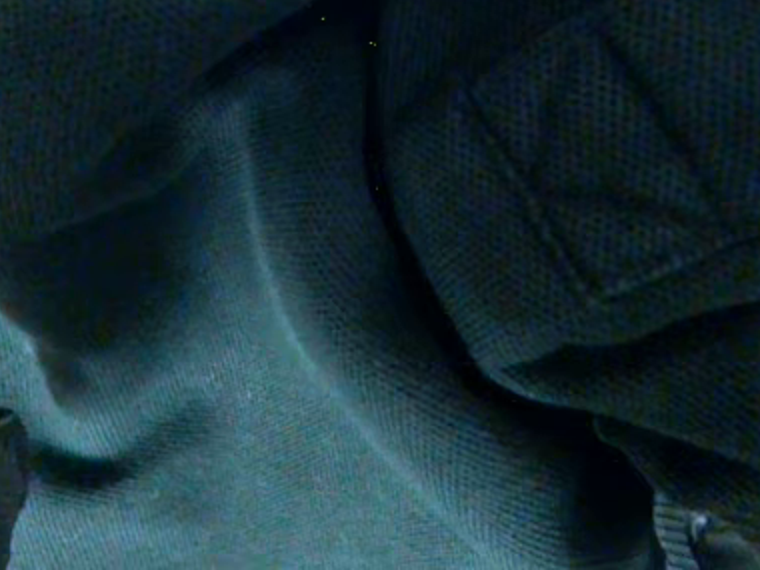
how far from the dark cloth at (345, 153) are the gripper tips right now
Report lengths in centimeters. Leave out the unit.
4.3
